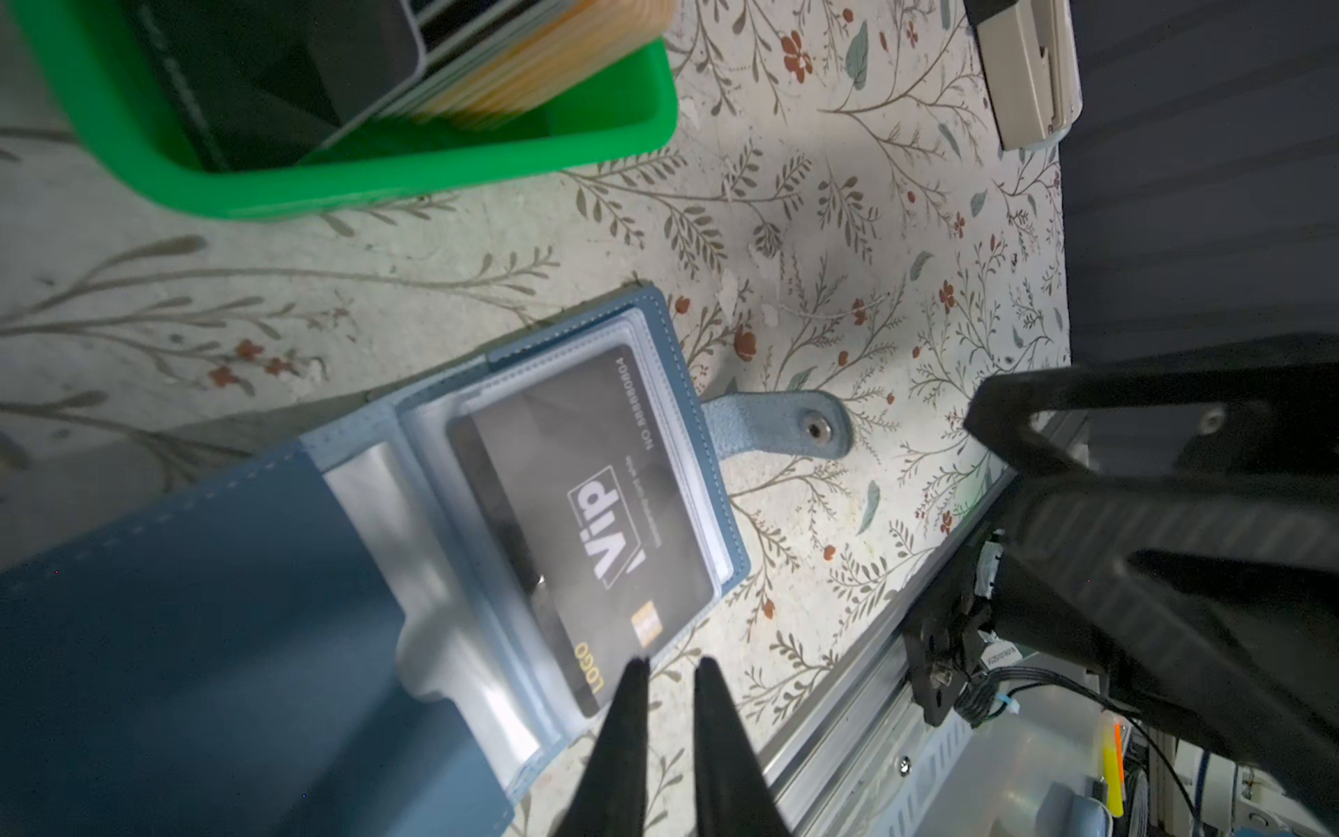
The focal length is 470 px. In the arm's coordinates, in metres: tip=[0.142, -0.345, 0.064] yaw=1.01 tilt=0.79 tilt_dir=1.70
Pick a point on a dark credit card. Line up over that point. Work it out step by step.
Dark credit card: pixel (560, 451)
Going straight down, the gripper lands at: (569, 622)
Offset right in the image ≈ -0.003 m
Offset up in the image ≈ 0.043 m
Image right, in the arm's axes = (cos(yaw), sin(yaw)) = (cos(1.01), sin(1.01)) = (0.532, 0.847)
Image up, in the arm's axes = (-sin(yaw), cos(yaw)) = (-0.847, 0.532)
Move = offset right × image right + offset up × image up = -0.003 × (0.532, 0.847) + 0.043 × (-0.847, 0.532) = (-0.038, 0.020) m
New position = tip + move = (0.142, -0.345) + (-0.038, 0.020) = (0.104, -0.325) m
Length of the move = √((-0.038)² + 0.020²) = 0.043 m
Already lined up (within 0.02 m)? 0.043 ≥ 0.02, so no
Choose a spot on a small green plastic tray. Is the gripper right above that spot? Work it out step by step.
Small green plastic tray: pixel (616, 114)
Going straight down, the gripper lands at: (569, 622)
Offset right in the image ≈ 0.000 m
Offset up in the image ≈ 0.117 m
Image right, in the arm's axes = (cos(yaw), sin(yaw)) = (cos(1.01), sin(1.01)) = (0.532, 0.847)
Image up, in the arm's axes = (-sin(yaw), cos(yaw)) = (-0.847, 0.532)
Move = offset right × image right + offset up × image up = 0.000 × (0.532, 0.847) + 0.117 × (-0.847, 0.532) = (-0.099, 0.062) m
New position = tip + move = (0.142, -0.345) + (-0.099, 0.062) = (0.043, -0.283) m
Length of the move = √((-0.099)² + 0.062²) = 0.117 m
Lined up (within 0.02 m)? 0.117 ≥ 0.02, so no
